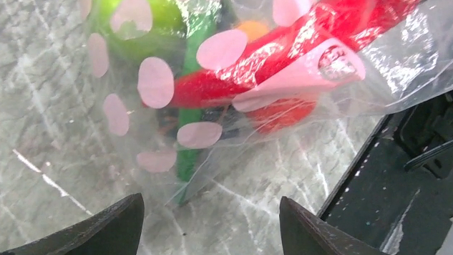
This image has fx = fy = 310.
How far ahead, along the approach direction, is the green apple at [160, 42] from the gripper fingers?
70 mm.
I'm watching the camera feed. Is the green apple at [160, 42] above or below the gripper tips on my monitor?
Above.
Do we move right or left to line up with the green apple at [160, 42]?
Left.
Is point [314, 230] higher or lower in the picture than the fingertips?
Lower.
